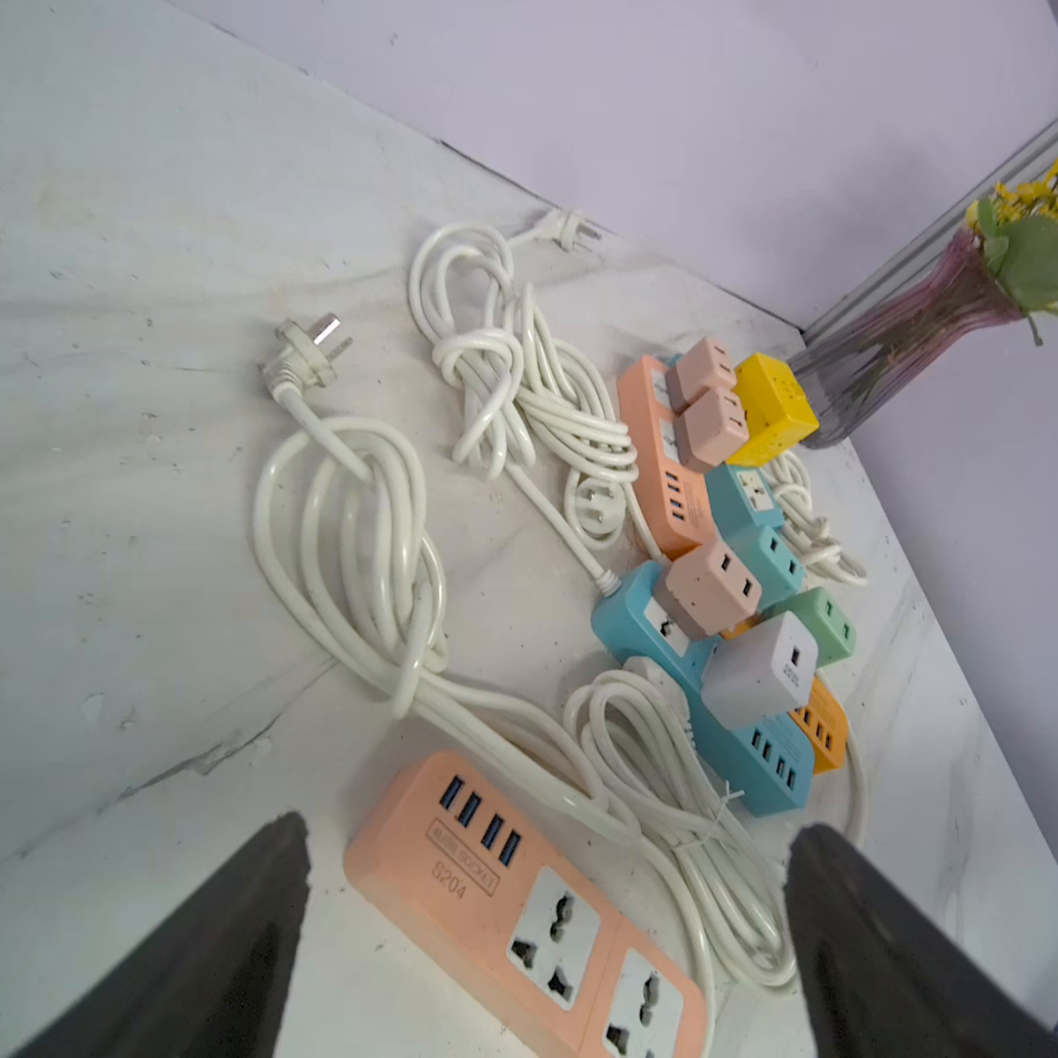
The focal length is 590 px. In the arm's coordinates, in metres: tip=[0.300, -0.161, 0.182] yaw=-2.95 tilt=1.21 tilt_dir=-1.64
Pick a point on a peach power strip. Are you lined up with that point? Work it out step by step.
Peach power strip: pixel (456, 865)
Going straight down, the gripper lands at: (281, 940)
Error right in the image ≈ 0.050 m
Error up in the image ≈ 0.023 m
Image right, in the arm's axes = (cos(yaw), sin(yaw)) = (cos(-2.95), sin(-2.95)) = (-0.982, -0.190)
Image up, in the arm's axes = (-sin(yaw), cos(yaw)) = (0.190, -0.982)
Move = error right · image right + error up · image up = 0.050 · (-0.982, -0.190) + 0.023 · (0.190, -0.982) = (-0.045, -0.032) m
Goal = tip + move = (0.300, -0.161) + (-0.045, -0.032) = (0.255, -0.193) m
Distance to move = √((-0.045)² + (-0.032)²) = 0.055 m
Lined up (within 0.02 m)? 0.055 ≥ 0.02, so no
